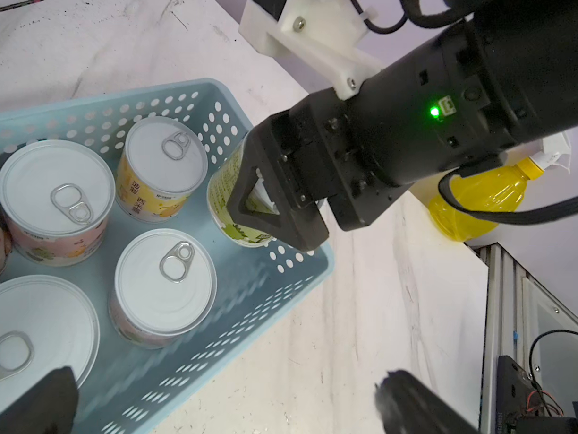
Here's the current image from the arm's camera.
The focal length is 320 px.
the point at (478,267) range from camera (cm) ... 59.5
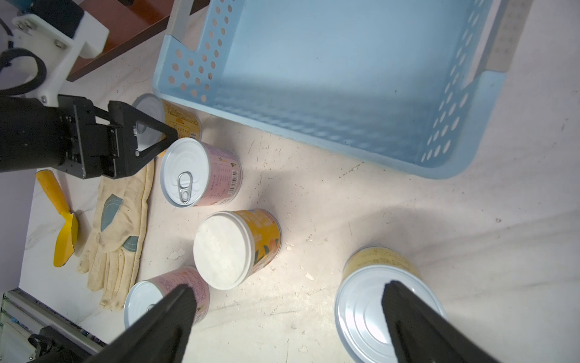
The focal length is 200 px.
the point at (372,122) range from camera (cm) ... 21.7
